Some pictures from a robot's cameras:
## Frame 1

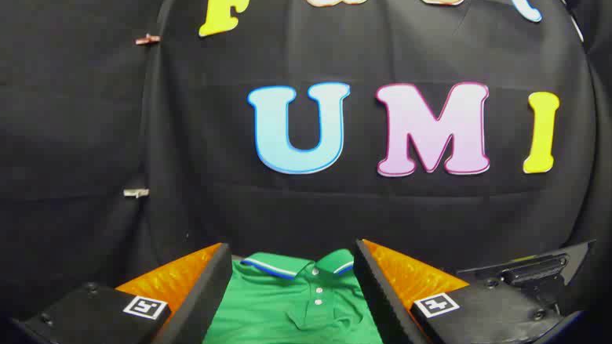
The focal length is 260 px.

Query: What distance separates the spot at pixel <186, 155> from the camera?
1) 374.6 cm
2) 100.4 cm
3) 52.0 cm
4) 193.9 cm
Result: 2
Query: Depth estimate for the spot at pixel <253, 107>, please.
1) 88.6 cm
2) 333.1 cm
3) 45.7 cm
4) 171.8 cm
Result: 1
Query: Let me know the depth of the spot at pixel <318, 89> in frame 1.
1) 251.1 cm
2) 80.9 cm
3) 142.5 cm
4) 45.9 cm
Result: 2
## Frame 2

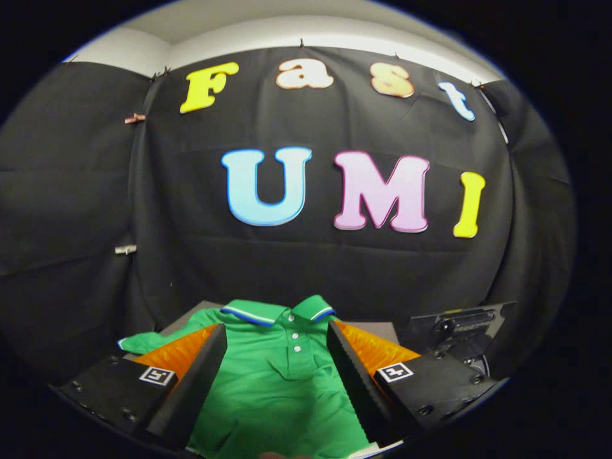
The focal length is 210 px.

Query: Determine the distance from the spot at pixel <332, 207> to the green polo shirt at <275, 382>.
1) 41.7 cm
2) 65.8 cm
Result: 2
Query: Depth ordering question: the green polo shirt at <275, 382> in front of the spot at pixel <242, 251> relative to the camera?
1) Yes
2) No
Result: 1
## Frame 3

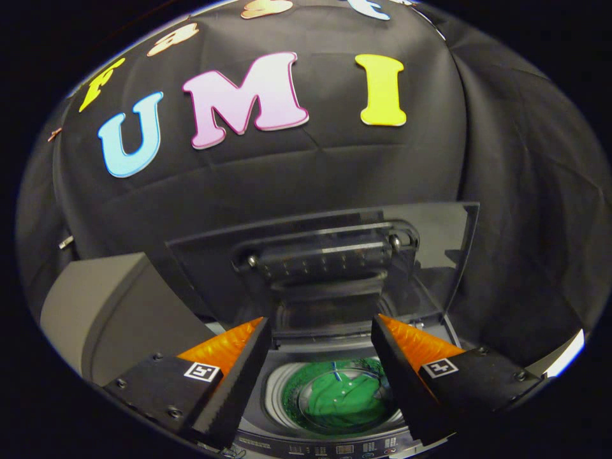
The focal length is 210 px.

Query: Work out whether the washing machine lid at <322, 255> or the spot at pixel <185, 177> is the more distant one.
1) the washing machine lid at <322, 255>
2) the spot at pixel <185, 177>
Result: 2
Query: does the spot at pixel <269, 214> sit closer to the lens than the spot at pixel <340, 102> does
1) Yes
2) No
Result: 2
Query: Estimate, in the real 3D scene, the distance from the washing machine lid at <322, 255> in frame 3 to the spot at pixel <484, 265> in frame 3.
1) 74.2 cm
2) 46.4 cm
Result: 1
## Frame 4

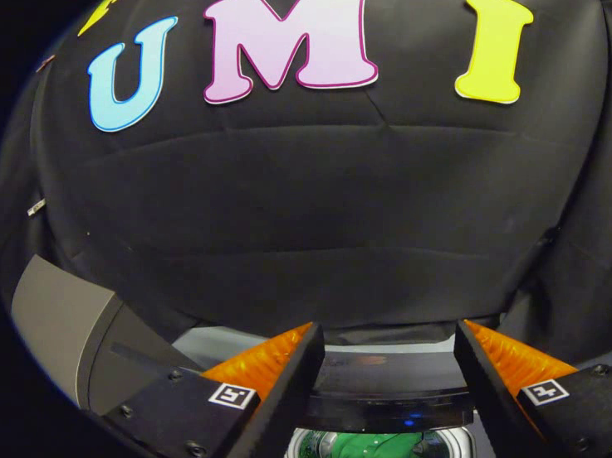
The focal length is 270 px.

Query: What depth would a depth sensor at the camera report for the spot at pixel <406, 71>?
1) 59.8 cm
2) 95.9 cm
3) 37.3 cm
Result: 3
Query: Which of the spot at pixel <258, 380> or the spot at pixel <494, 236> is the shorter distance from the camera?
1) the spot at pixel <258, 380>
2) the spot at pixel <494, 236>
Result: 1
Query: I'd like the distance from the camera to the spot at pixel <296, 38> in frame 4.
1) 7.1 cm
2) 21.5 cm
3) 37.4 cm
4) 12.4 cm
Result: 3
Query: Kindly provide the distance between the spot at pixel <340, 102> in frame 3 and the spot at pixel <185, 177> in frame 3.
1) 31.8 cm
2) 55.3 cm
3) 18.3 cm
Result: 2
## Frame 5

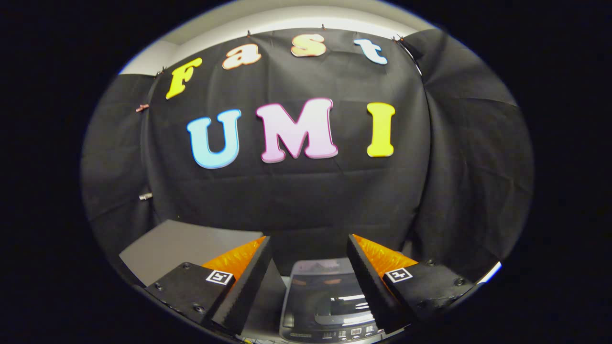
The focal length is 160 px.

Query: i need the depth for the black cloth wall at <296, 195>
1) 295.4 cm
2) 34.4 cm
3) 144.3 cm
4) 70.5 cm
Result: 4
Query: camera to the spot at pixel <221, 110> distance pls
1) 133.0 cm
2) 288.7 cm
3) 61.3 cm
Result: 3
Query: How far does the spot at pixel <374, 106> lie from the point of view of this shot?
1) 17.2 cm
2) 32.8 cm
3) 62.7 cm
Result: 3
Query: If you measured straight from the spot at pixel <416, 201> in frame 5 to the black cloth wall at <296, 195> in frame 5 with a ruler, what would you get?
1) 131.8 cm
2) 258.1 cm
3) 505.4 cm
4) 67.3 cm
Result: 4
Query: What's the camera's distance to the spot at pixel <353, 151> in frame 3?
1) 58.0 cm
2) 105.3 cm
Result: 1
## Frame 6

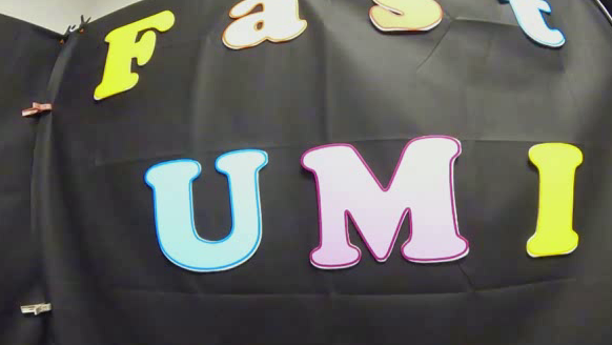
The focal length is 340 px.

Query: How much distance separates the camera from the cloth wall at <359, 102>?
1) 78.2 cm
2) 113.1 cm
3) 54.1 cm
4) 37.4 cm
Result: 1
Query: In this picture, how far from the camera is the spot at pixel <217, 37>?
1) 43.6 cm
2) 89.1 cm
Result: 2
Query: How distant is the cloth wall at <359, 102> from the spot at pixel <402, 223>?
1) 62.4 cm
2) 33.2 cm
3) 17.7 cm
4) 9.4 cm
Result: 2
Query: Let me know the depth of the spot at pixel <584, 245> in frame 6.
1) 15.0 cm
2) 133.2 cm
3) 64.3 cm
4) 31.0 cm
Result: 3
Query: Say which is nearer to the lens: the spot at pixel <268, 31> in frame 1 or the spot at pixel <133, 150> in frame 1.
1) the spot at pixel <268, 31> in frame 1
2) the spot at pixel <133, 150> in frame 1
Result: 1
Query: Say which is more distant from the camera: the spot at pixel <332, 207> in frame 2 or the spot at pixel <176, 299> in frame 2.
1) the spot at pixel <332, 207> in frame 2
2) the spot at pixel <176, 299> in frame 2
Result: 2
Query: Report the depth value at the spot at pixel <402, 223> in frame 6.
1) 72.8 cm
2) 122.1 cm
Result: 1
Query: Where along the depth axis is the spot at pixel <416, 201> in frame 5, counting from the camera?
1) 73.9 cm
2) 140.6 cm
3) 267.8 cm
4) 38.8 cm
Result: 1
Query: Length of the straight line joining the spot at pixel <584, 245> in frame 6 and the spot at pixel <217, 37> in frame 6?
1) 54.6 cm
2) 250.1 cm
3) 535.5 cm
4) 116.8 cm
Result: 4
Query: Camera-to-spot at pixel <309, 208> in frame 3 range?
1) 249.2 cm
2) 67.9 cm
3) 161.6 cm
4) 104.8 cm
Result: 2
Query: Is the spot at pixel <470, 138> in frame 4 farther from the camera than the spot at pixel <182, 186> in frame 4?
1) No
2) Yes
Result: 1
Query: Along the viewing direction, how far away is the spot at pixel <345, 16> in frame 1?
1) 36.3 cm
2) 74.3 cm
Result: 2
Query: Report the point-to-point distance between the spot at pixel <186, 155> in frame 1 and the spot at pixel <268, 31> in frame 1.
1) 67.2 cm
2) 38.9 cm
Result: 1
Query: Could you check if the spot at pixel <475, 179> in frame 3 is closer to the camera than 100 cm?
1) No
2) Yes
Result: 2
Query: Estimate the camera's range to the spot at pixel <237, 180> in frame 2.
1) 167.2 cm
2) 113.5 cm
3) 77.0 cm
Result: 3
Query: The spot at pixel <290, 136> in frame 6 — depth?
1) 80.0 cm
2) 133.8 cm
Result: 1
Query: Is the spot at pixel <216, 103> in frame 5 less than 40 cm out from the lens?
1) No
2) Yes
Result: 1
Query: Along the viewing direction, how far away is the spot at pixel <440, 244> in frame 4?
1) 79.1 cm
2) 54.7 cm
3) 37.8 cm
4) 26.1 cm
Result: 2
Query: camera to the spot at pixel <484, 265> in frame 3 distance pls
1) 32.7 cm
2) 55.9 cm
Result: 2
